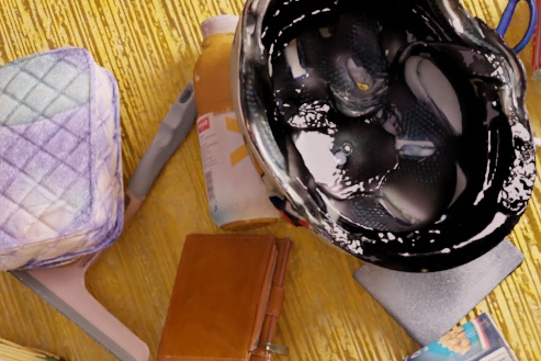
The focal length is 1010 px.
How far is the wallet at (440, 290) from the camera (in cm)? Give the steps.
Edge pixels: (406, 332), (509, 240)
True span ≈ 12.2 cm
Apparent span = √((509 − 406)² + (332 − 240)²) = 138 px
Depth = focal length × true span / apparent span = 1010 × 12.2 / 138 = 89.3 cm
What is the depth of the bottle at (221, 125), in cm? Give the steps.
Edge pixels: (205, 19), (250, 227)
True span ≈ 19.1 cm
Apparent span = √((250 − 205)² + (227 − 19)²) = 213 px
Depth = focal length × true span / apparent span = 1010 × 19.1 / 213 = 90.6 cm
